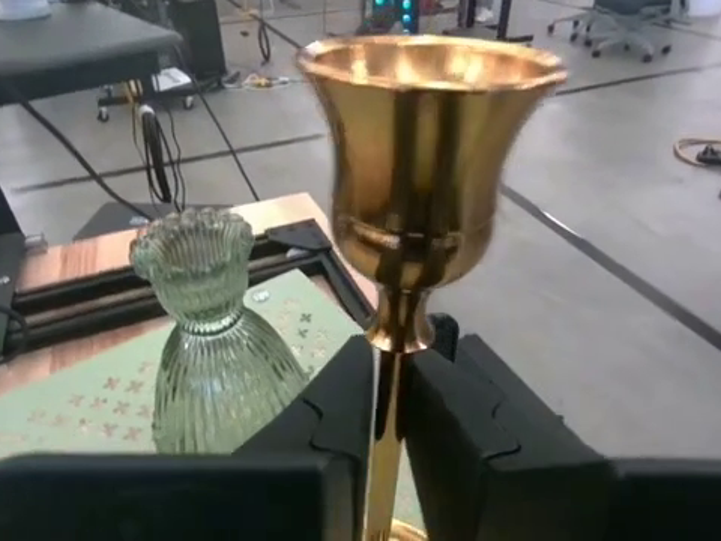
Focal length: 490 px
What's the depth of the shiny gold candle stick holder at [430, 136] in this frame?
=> Somewhere near 0.07 metres.
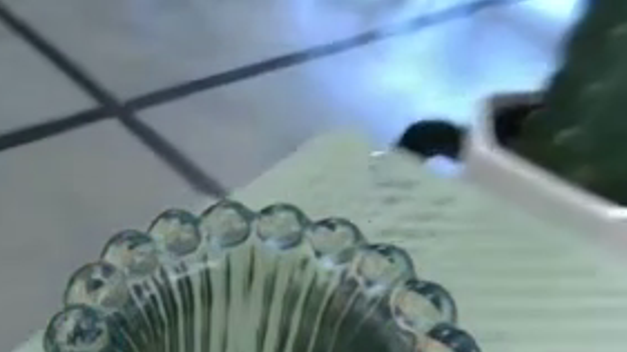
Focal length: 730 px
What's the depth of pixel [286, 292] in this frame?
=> Somewhere near 0.09 metres.
